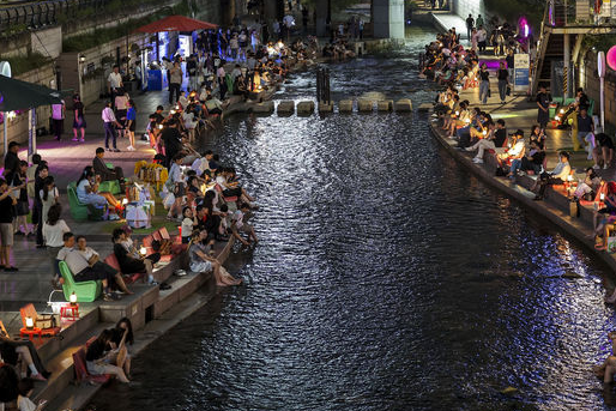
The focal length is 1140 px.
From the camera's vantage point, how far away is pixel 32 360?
16111 mm

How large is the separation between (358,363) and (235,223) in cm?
804

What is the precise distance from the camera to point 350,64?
6594cm

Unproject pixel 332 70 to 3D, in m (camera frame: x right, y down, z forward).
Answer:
(1.36, -7.48, 62.95)

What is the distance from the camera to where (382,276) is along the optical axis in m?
23.0

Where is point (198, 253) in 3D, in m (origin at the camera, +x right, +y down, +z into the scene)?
(-2.15, 0.94, 22.34)

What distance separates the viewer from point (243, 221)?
26.9 metres

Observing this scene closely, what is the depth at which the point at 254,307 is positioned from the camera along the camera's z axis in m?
21.2

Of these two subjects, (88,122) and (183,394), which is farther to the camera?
(88,122)

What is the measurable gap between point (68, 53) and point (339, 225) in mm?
18716

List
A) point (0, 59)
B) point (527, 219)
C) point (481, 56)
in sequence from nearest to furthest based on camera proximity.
point (527, 219) < point (0, 59) < point (481, 56)

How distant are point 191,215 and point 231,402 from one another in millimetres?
7519

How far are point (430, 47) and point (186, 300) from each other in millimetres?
41372

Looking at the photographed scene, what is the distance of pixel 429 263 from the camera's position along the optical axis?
2386cm

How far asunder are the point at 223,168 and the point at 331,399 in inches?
482

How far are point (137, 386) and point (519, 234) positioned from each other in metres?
11.6

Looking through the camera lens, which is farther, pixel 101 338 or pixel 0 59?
pixel 0 59

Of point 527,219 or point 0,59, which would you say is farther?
point 0,59

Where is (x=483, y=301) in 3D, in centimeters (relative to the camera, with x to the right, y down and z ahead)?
(332, 181, 2137)

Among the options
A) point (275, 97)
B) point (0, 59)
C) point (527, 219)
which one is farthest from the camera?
point (275, 97)

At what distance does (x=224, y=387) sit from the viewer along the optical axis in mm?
17407

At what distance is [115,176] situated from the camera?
90.1ft

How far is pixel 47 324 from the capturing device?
17.7 metres
